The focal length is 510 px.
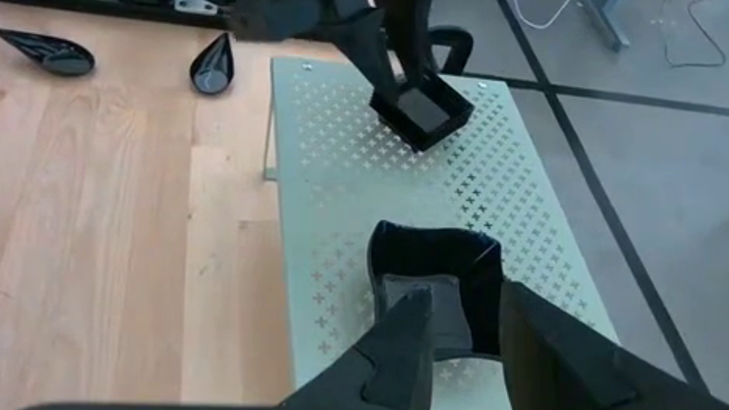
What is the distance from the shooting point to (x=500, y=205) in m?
0.403

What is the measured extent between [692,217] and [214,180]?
6.931 ft

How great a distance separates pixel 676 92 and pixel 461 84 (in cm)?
267.8

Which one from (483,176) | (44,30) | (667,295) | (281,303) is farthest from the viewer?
(667,295)

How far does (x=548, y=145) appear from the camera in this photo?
206.2 centimetres

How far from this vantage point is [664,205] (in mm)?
2002

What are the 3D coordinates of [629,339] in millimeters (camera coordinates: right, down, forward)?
(863, 437, 1556)

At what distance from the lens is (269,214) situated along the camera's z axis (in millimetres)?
531

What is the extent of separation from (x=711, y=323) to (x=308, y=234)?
1875 mm

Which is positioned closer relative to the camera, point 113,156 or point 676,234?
point 113,156

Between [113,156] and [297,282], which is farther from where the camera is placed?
[113,156]

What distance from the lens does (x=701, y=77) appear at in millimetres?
2747

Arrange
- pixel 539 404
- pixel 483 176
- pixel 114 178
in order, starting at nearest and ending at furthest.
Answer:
1. pixel 539 404
2. pixel 483 176
3. pixel 114 178

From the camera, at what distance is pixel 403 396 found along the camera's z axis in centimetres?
6.0

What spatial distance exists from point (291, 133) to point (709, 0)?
424.0 centimetres

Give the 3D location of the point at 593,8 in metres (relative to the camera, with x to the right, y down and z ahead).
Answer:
(1.327, -1.138, 2.827)

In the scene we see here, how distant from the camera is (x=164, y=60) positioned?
63.5 centimetres

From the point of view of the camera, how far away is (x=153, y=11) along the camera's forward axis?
662 mm

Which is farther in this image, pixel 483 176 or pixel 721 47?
pixel 721 47

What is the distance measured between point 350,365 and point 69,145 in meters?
0.551

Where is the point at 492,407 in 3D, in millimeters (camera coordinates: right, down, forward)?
(78, 123, 297)

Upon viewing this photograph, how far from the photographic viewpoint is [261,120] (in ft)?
2.002

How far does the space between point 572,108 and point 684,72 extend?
1034mm
